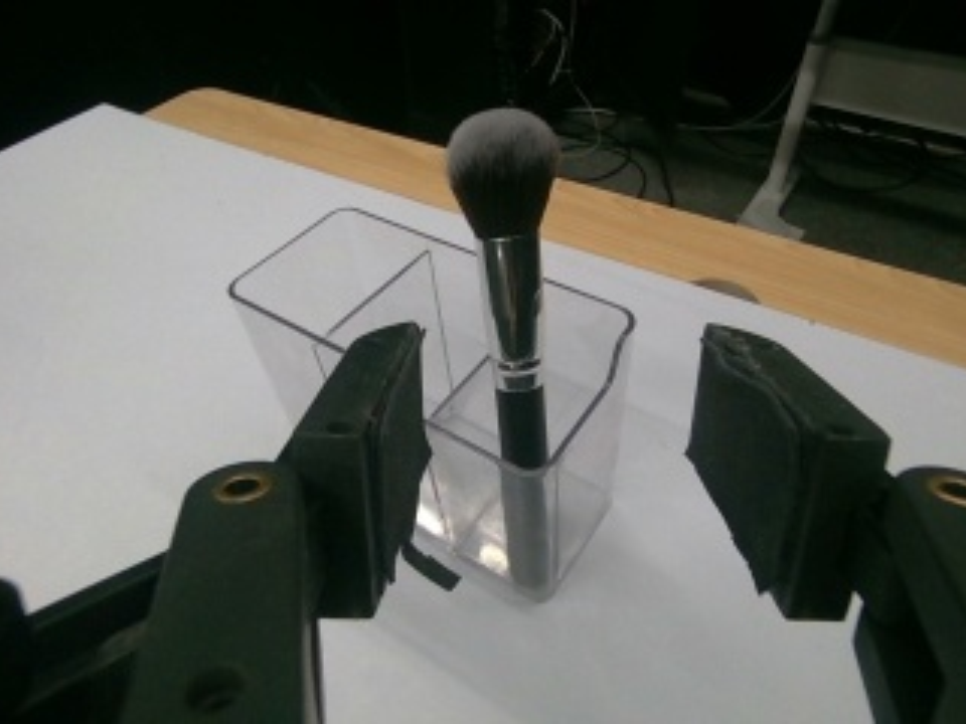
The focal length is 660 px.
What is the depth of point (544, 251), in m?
0.402
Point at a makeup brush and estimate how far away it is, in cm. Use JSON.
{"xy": [502, 143], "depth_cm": 18.7}
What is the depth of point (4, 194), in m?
0.471
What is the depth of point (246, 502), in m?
0.067
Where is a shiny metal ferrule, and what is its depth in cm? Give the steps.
Position in the image: (508, 254)
Edge pixels: (507, 240), (522, 387)
Span in pixels = sqrt((522 - 507)^2 + (387 - 240)^2) = 148 px
True span: about 4.8 cm
Depth = focal length * true span / span in pixels = 660 * 4.8 / 148 = 21.4 cm
